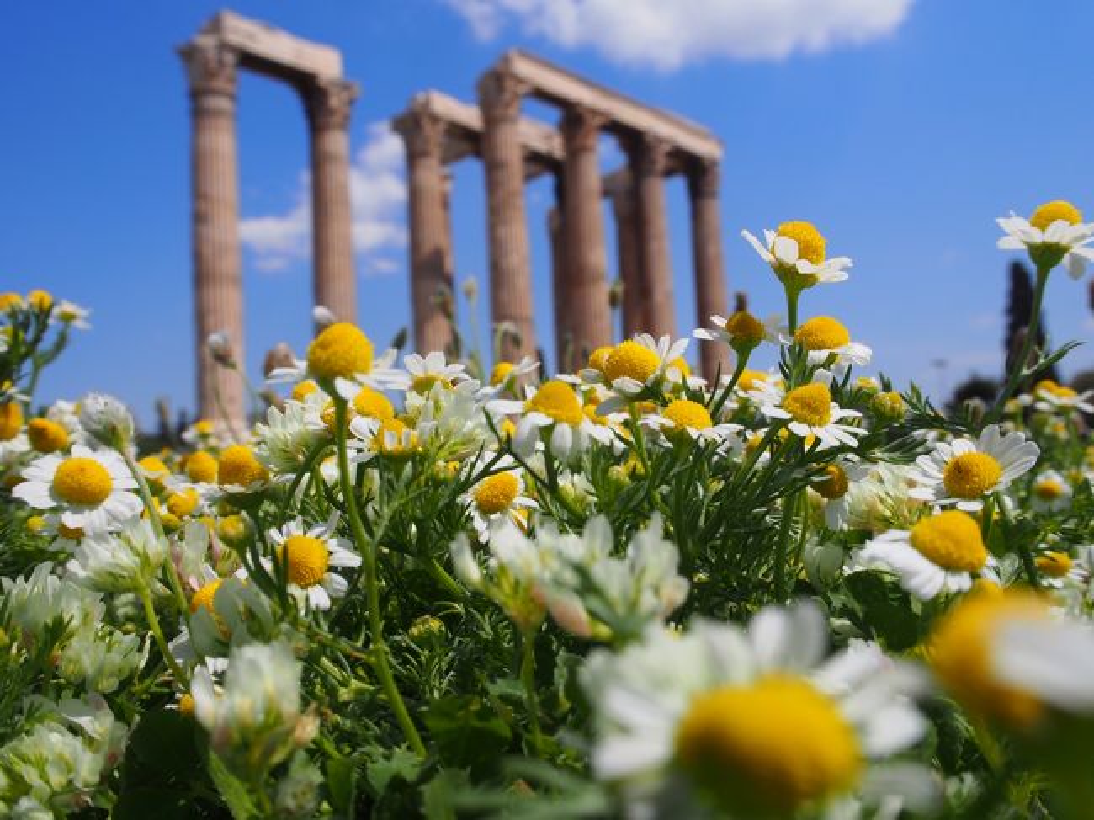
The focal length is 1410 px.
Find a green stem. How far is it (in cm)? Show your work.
Location: (372, 586)
Edge pixels: (335, 398), (419, 755)
Apparent size = √((419 - 335)² + (755 - 398)²) = 367 px
Actual size ≈ 6.1 cm
Depth = focal length × actual size / apparent size = 1410 × 6.1 / 367 = 23.4 cm
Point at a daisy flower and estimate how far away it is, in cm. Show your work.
Location: (931, 554)
Edge pixels: (857, 561), (987, 549)
Apparent size = √((987 - 857)² + (561 - 549)²) = 131 px
Actual size ≈ 2.2 cm
Depth = focal length × actual size / apparent size = 1410 × 2.2 / 131 = 23.7 cm
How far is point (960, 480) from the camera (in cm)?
28.2
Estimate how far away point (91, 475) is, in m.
0.328
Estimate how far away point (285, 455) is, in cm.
30.1
